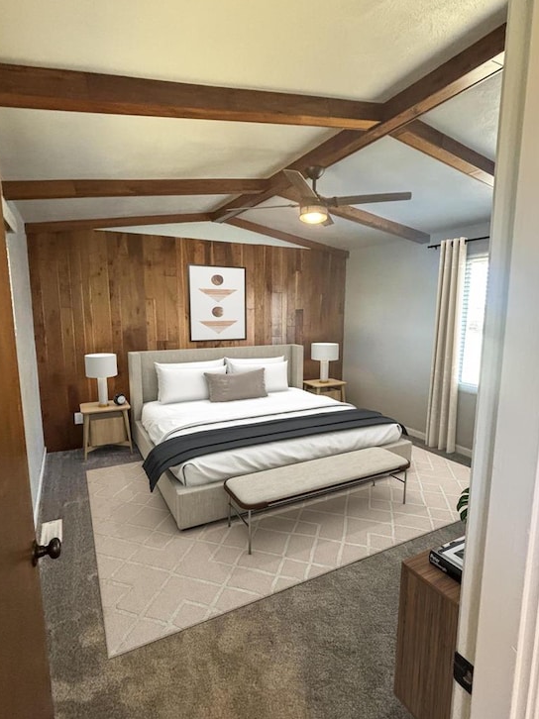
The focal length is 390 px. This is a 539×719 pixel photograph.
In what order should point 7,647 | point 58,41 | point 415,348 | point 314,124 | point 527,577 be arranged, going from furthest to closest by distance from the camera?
point 415,348, point 314,124, point 58,41, point 7,647, point 527,577

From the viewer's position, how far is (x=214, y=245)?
481cm

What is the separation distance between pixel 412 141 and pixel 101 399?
357 cm

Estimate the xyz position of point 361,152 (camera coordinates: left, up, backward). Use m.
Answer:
(-0.64, 1.45, -2.77)

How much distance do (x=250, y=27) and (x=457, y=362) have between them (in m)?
3.65

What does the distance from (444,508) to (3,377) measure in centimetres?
315

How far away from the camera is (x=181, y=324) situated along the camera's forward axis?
15.5 ft

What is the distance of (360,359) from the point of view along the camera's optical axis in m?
5.65

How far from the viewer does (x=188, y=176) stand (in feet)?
10.2

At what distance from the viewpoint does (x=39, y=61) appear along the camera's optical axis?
1499 mm

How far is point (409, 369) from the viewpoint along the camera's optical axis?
4880 mm

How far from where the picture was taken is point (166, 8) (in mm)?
1264

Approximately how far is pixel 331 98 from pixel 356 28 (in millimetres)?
611

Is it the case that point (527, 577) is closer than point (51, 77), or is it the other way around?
point (527, 577)

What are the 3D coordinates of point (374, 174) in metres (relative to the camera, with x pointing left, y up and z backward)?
(-0.83, 1.46, -3.13)

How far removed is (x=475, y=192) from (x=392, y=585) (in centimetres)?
307

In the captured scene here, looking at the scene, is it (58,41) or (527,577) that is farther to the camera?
(58,41)

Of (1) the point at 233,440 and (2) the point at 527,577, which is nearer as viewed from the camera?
(2) the point at 527,577

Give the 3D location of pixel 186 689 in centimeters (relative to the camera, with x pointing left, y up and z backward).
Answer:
(34, -136, -158)

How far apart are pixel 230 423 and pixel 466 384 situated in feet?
8.48

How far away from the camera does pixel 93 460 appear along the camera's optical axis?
13.1ft

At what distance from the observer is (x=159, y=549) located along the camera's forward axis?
2.52m

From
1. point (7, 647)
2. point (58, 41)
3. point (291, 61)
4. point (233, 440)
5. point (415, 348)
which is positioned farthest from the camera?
point (415, 348)
